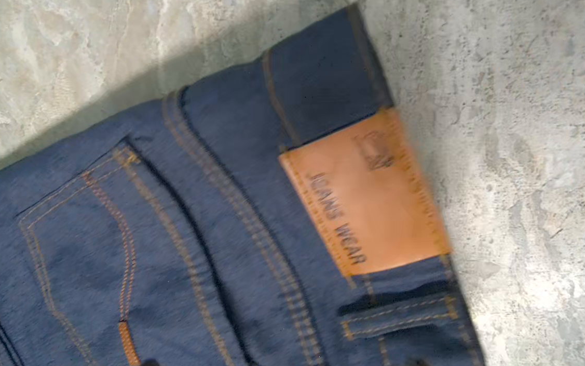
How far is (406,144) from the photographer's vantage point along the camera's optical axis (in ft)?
0.535

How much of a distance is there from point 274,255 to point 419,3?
0.440ft

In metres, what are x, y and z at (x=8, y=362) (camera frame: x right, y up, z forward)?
(-0.218, -0.128, 0.256)

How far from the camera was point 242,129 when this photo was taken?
0.596ft

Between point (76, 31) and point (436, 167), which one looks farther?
point (76, 31)

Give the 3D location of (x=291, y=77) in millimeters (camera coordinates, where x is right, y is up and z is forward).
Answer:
(-1, 48, 171)

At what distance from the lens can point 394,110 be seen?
163 mm

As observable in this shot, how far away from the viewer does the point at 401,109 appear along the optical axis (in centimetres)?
17.3

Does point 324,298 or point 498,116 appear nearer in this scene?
point 498,116

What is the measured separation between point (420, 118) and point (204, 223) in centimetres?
12.3

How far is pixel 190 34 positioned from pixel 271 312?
6.08 inches

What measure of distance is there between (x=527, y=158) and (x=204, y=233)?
0.529ft

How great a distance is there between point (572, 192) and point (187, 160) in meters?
0.183

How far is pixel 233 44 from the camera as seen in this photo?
7.58 inches

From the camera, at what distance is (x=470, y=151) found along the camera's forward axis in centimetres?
16.8

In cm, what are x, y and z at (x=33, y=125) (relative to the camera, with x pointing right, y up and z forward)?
(-18.9, 3.9, 24.4)

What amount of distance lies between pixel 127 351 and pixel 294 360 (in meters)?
0.112

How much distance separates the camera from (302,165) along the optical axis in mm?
171

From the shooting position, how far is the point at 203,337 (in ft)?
0.665

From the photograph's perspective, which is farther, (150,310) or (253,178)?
(150,310)

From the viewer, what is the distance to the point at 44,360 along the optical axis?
0.248m

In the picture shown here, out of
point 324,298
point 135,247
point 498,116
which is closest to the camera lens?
point 498,116

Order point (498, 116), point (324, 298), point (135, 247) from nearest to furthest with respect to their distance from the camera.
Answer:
point (498, 116) < point (324, 298) < point (135, 247)
